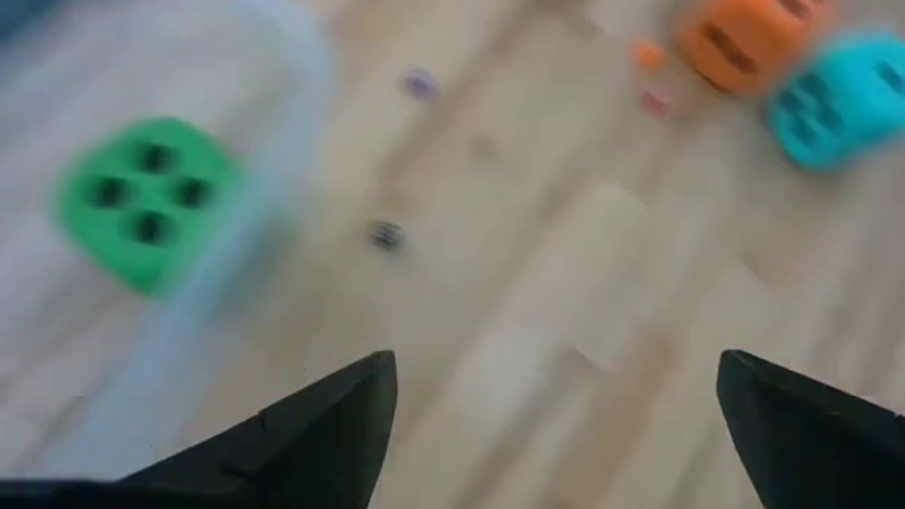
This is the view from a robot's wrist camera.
Up or down: which image direction moves the gripper away from the cyan die at (857, 99)?
Down

Right or left — which way should the gripper go to back away from the cyan die at (857, 99)?
Left

Would you say the green die at (150, 187) is to the right of my fingertips?
No

To be at the cyan die at (857, 99), must the green die at (150, 187) go farther from the camera or closer to it?
Farther

Considering only the image's vertical axis, to reach the cyan die at (857, 99), which way does the green die at (150, 187) need to move?
Up

